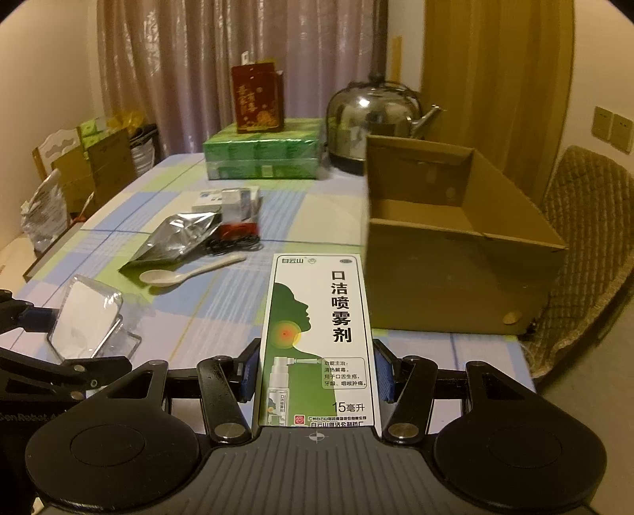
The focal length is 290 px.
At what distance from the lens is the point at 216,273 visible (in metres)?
0.389

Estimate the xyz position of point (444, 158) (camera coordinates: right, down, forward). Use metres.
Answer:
(0.236, -0.211, 0.477)

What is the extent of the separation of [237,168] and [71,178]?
3.240 feet

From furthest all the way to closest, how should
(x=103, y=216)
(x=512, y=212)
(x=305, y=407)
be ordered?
(x=103, y=216) > (x=512, y=212) > (x=305, y=407)

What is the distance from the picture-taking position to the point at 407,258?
0.824 feet

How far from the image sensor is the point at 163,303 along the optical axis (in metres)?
0.341

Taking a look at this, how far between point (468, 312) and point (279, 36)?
1.612 meters

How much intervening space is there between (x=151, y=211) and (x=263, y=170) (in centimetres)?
25.9

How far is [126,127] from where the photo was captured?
3.886 feet

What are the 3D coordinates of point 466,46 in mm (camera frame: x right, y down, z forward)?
(396, -597, 529)

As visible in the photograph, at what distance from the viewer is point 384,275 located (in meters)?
0.267

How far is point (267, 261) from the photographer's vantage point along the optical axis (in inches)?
16.17

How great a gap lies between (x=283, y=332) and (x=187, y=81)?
1.751 metres

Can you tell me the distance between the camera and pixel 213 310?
1.096 ft

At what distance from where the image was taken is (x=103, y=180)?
1.058 meters

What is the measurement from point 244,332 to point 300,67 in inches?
59.58

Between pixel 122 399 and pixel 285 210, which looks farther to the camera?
pixel 285 210

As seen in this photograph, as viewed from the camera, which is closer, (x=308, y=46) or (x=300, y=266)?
(x=300, y=266)

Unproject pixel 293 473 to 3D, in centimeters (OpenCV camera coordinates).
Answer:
(-0.4, 3.7, 4.6)

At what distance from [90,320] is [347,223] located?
0.407m

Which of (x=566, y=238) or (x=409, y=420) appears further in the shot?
(x=566, y=238)

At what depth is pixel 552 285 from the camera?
9.37 inches

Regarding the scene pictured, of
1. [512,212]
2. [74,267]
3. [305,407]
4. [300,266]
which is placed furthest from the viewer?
[74,267]
